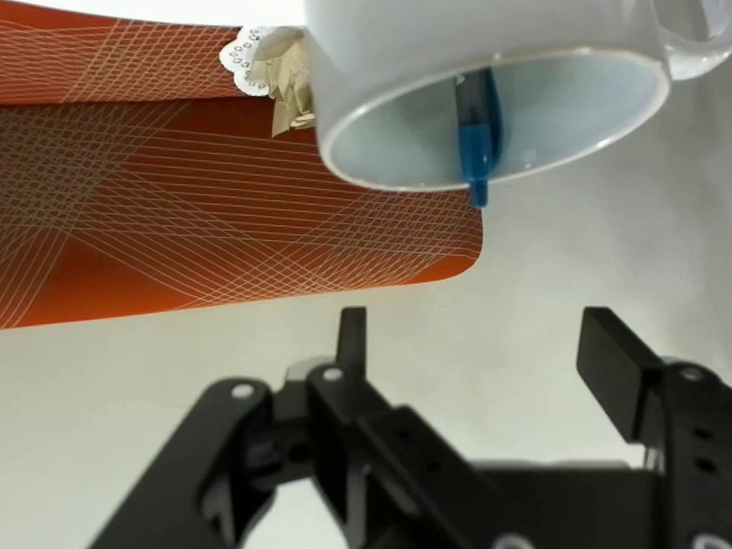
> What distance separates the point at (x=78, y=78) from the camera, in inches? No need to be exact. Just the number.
33
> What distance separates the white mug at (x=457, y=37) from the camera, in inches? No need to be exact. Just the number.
4
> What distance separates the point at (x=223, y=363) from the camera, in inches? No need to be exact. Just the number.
43
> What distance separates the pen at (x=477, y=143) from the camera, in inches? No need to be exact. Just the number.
7
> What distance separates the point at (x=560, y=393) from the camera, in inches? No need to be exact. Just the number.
46
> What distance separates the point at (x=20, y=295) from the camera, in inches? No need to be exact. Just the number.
35
